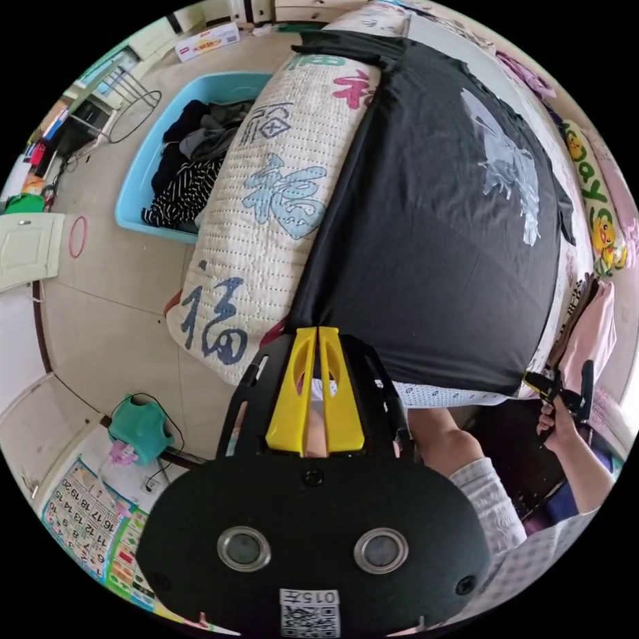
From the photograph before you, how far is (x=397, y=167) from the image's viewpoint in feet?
0.532

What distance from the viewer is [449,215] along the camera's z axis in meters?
0.181

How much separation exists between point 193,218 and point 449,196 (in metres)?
0.620

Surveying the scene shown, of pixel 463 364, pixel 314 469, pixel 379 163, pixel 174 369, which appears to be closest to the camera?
pixel 314 469

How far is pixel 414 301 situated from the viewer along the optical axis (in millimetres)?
201

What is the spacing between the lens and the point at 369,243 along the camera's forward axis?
0.179 metres

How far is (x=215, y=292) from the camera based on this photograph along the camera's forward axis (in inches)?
7.20

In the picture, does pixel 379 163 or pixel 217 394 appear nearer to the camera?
pixel 379 163

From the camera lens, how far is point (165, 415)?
783mm

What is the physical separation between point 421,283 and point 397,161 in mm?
141

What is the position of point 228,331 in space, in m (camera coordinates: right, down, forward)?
(-0.095, 0.012, 0.187)

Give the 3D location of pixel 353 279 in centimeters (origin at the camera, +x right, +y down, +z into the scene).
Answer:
(3.3, -4.0, 18.5)

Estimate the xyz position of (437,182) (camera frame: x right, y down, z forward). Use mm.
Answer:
(140, -162, 170)

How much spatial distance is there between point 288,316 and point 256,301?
35mm

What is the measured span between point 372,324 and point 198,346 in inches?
7.78

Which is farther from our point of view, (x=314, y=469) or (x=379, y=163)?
(x=379, y=163)

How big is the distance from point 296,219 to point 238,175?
0.090m

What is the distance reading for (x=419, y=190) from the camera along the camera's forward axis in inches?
6.72

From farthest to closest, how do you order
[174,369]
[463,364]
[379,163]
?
[174,369], [463,364], [379,163]

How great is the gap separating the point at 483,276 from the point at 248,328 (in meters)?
0.307

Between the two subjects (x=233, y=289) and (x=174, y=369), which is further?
(x=174, y=369)

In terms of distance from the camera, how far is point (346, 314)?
0.633 ft

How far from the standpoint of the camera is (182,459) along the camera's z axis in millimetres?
823
